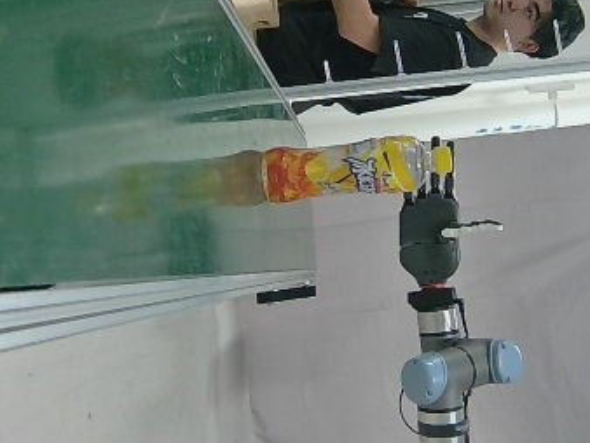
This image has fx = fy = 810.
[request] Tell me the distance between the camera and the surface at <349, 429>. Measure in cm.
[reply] ~182 cm
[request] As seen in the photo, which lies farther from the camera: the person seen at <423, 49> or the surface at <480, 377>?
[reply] The person seen at <423, 49>
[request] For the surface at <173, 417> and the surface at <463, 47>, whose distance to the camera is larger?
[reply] The surface at <463, 47>
